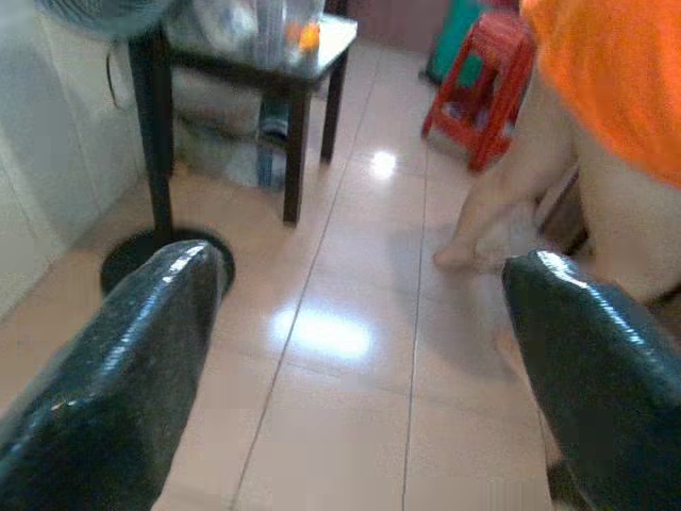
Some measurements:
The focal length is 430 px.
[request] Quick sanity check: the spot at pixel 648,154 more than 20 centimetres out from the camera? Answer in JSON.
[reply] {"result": true}
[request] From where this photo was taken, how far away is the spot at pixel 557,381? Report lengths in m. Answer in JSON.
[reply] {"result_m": 0.08}
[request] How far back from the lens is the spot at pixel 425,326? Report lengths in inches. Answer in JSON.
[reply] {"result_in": 41}
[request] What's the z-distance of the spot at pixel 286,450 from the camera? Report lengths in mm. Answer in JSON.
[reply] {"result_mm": 795}
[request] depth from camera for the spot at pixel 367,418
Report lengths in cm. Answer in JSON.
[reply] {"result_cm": 85}
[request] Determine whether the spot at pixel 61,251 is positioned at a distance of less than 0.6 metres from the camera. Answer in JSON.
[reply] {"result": false}
